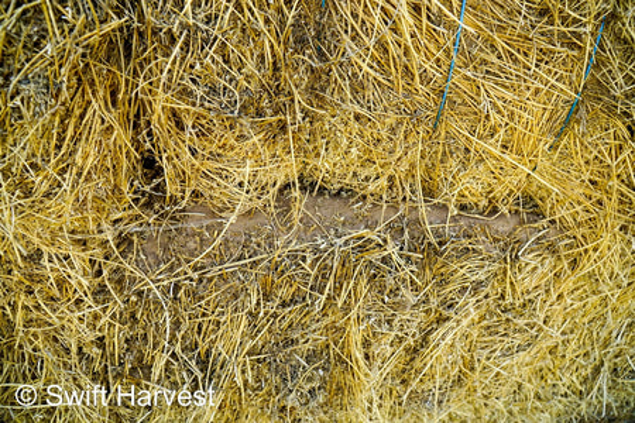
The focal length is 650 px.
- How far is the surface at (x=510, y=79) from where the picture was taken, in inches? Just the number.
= 34.8
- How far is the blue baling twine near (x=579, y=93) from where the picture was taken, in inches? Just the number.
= 35.1
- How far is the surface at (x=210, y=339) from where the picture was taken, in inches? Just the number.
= 35.6
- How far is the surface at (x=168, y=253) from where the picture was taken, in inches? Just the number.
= 35.2
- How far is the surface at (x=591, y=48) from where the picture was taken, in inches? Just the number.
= 34.6
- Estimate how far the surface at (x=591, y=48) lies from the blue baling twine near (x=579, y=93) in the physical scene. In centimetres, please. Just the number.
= 6.1
